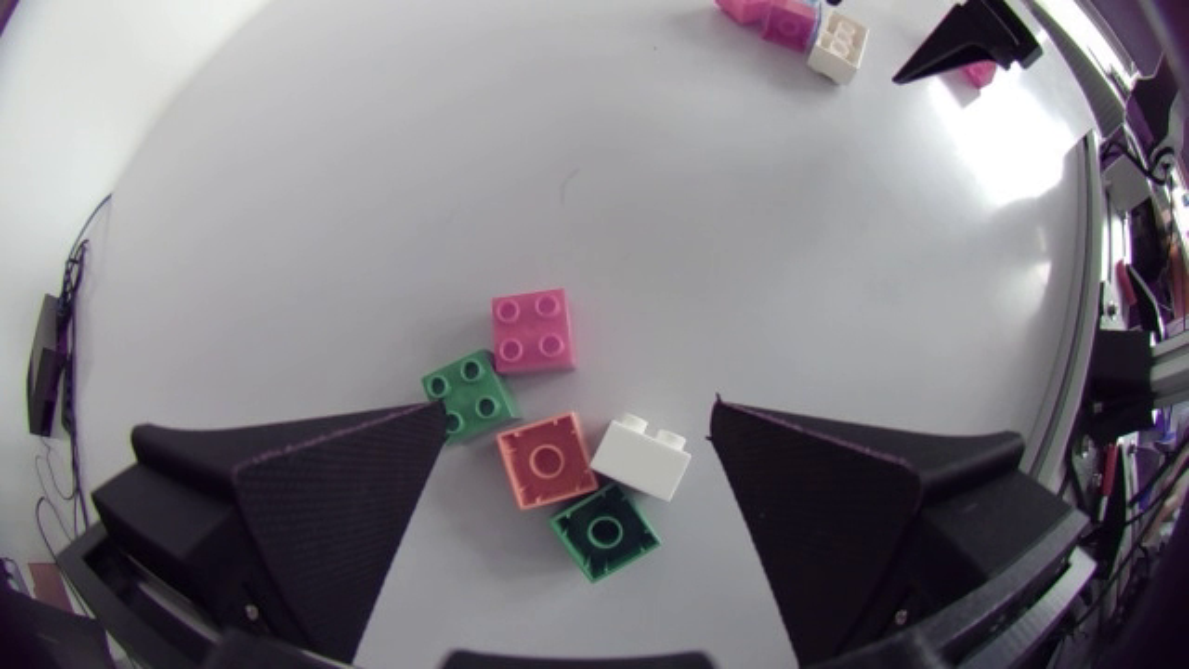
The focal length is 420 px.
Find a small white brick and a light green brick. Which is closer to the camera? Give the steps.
Small white brick: at (643, 456), depth ≈ 13.9 cm
Light green brick: at (470, 394), depth ≈ 16.2 cm
Depths: 13.9 < 16.2
Closer: small white brick
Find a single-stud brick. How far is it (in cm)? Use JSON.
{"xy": [545, 461], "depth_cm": 15.4}
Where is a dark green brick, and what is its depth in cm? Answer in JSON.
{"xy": [602, 532], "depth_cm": 14.4}
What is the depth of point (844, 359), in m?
0.168
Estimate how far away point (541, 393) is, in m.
0.180
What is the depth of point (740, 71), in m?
0.218
